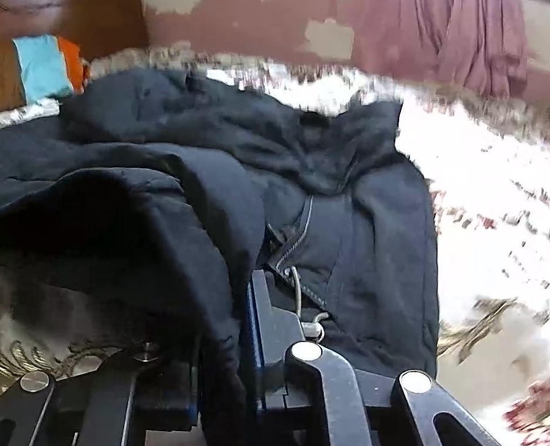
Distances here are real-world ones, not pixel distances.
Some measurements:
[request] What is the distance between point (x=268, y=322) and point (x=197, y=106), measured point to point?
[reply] 41.5 centimeters
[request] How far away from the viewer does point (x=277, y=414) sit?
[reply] 6.7 centimeters
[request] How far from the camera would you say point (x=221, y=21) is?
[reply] 145.5 centimeters
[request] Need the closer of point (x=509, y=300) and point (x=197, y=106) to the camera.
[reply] Point (x=509, y=300)
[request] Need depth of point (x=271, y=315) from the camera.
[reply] 9.6 centimeters
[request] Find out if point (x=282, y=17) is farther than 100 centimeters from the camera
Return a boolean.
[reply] True
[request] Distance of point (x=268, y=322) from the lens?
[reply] 9.3 centimeters
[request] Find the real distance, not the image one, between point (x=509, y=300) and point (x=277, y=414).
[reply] 24.7 centimeters
